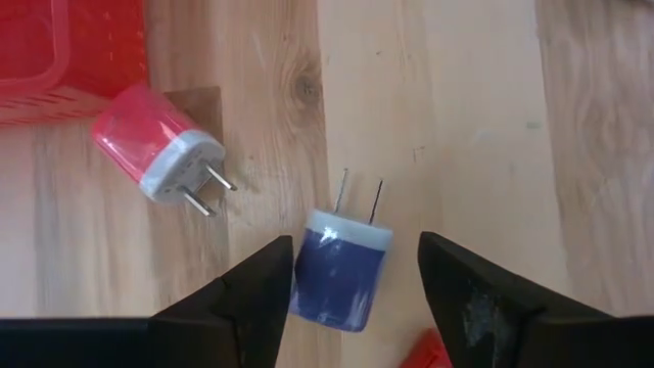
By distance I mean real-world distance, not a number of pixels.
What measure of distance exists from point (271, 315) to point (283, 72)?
0.342ft

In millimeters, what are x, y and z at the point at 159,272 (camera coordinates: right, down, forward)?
(-73, 37, 142)

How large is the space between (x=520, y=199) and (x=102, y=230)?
17.8 centimetres

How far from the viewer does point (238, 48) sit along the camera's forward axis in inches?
5.76

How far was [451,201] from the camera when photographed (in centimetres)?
13.4

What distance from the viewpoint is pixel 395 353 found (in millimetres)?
131

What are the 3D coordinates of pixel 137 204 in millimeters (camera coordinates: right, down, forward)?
(-84, 8, 145)

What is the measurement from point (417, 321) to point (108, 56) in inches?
5.81

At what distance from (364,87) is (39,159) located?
15.1cm

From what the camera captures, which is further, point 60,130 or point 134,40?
point 60,130

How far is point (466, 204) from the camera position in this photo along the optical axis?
0.437 feet

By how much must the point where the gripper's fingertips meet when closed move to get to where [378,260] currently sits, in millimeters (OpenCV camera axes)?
(7, 6, 4)

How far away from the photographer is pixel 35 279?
0.146 meters

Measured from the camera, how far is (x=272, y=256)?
0.086 meters

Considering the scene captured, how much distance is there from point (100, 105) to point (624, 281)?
0.212m

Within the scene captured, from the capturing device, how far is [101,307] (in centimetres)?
14.3

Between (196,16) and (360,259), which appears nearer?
(360,259)

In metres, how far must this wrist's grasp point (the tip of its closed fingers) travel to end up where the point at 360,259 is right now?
0.005

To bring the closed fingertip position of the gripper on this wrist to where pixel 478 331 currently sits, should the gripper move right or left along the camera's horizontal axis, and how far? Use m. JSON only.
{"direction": "right", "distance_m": 0.022}

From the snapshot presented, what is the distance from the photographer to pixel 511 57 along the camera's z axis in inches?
5.36

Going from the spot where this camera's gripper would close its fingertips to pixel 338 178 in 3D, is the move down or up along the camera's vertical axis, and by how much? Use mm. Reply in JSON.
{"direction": "up", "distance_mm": 23}

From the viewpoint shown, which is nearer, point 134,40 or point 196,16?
point 134,40

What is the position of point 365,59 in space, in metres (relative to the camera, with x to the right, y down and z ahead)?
(0.015, -0.055, 0.141)

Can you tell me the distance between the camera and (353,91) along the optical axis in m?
0.141

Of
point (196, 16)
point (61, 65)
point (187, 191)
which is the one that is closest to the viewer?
point (61, 65)

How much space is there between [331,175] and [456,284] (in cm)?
7.2

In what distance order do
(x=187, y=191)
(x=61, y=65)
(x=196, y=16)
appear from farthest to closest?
(x=196, y=16)
(x=187, y=191)
(x=61, y=65)
